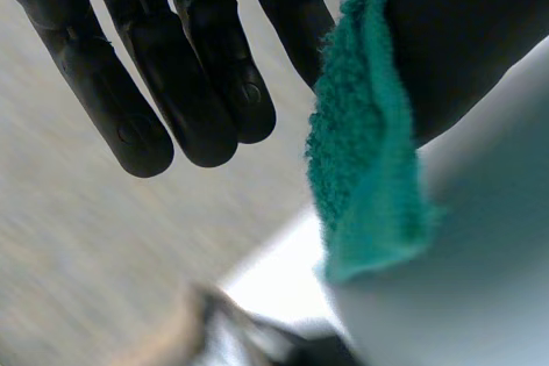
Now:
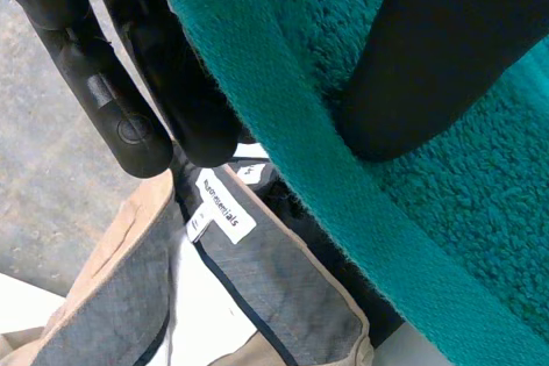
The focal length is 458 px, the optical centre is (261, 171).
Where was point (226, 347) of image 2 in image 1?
out of view
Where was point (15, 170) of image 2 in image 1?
[76, 289]
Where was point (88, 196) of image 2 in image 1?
[131, 332]
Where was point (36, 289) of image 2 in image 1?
out of view
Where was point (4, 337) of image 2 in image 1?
out of view
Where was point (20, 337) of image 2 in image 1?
out of view
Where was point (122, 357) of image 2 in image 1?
out of view
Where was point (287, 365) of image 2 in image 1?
out of view
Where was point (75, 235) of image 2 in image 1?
out of view
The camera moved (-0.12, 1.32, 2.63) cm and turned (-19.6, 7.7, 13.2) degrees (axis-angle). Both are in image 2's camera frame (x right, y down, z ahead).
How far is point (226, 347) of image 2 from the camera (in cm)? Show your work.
In image 1: out of view, so can't triangulate
Depth by eye: about 22.8 cm
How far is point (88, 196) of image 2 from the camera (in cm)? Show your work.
In image 1: (131, 332)
Lens distortion: small
Without the rotation = (131, 332) rotated by (19.6, -7.7, -13.2) degrees = (95, 205)
Disparity in y = 205 - 196 = 9 px, too small to triangulate
Depth by eye: about 54.8 cm
